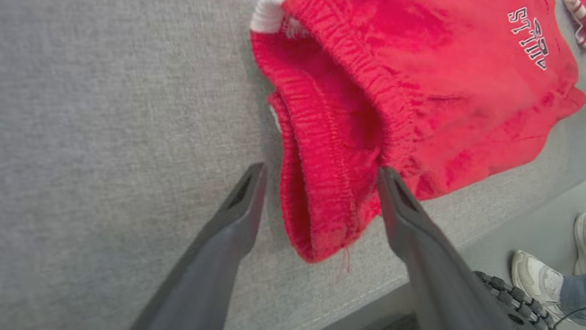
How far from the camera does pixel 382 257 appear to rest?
0.535 ft

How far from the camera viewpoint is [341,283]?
5.98 inches

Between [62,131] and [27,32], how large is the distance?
0.125ft

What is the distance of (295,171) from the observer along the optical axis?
11.7cm

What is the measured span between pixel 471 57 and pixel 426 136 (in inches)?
2.96

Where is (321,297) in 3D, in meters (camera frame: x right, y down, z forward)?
(0.016, 0.072, 0.148)

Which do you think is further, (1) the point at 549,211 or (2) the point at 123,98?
(1) the point at 549,211

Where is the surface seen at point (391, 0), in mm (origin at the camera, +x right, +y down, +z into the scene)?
(47, -78, 124)

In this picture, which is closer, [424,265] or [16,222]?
[424,265]

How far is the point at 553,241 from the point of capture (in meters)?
0.745

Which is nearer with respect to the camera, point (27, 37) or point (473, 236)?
point (27, 37)

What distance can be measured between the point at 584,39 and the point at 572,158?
0.147 metres

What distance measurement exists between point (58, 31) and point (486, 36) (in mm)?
241

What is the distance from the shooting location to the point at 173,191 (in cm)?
11.4

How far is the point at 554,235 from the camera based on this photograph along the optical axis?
749mm

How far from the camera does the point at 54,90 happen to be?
0.327ft

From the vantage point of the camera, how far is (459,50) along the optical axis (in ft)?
0.513

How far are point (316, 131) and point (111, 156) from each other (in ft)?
0.260

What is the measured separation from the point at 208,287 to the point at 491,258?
79.6 cm

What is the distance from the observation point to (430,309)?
62 mm

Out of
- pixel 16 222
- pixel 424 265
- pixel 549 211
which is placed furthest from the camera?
pixel 549 211

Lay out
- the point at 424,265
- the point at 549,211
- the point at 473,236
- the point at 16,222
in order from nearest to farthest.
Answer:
the point at 424,265, the point at 16,222, the point at 473,236, the point at 549,211

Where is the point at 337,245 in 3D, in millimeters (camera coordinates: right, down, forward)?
(19, 34, 116)
